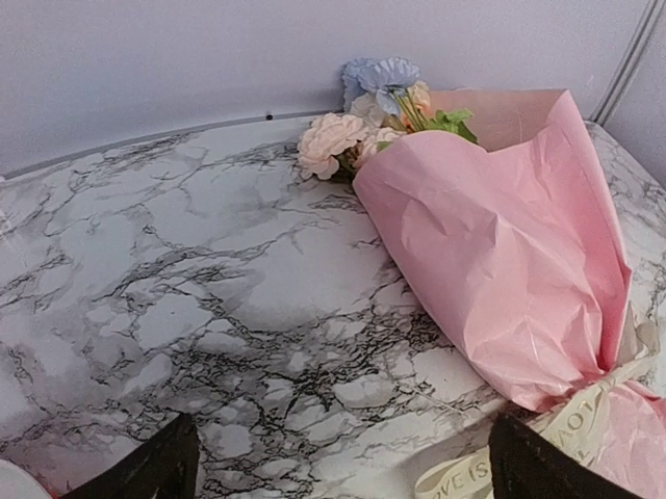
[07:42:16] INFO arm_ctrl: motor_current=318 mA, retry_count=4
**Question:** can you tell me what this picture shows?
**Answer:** a bouquet of pale pink and blue flowers wrapped in pink paper lies on a marble-patterned surface, with dark gripper fingers at the bottom edge.

**Question:** If I drew a straight line from the flowers at (359,125) to the long pink paper at (500,270), how long would it be? Roughly is fine.
**Answer:** About 194 millimetres

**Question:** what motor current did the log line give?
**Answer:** the motor current was 318 mA.

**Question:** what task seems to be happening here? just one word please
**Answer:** grasping

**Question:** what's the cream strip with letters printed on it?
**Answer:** a ribbon

